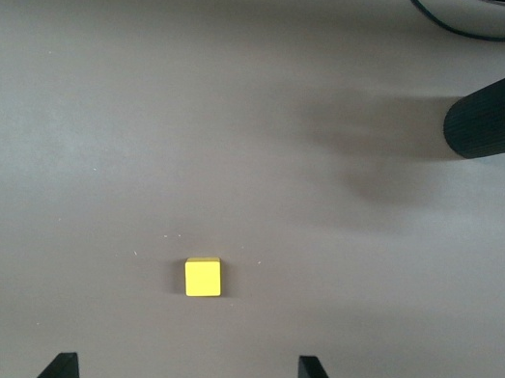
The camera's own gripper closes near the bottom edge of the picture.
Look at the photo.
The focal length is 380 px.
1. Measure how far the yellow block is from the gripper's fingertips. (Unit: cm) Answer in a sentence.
Measured from the fingertips, the yellow block is 37.5 cm away.
